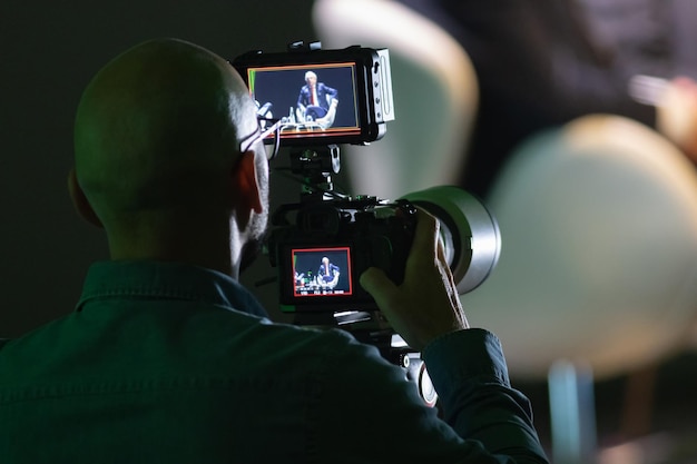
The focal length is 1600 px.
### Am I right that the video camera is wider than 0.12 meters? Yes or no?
Yes.

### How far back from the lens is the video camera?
1.47 meters.

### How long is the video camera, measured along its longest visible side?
0.38 meters.

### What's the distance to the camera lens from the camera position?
1.61 meters.

